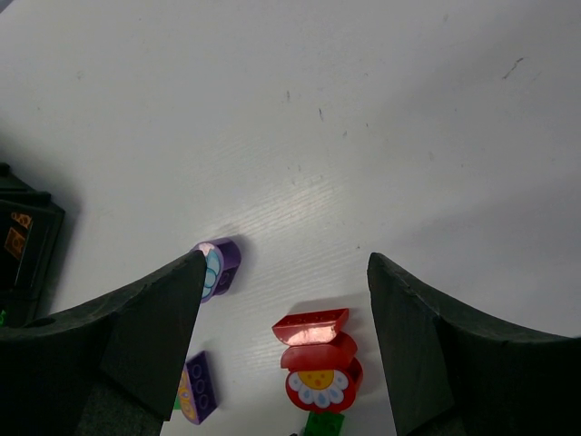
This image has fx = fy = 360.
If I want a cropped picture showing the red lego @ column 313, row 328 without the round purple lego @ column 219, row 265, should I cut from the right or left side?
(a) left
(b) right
a
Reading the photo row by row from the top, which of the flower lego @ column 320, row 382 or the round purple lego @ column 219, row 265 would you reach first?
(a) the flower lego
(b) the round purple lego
b
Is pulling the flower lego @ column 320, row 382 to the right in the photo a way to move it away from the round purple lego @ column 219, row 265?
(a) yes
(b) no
a
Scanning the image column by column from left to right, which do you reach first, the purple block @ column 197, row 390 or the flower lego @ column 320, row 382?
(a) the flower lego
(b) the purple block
b
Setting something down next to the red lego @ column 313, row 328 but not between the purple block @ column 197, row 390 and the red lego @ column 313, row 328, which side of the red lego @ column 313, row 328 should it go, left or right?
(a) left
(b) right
b
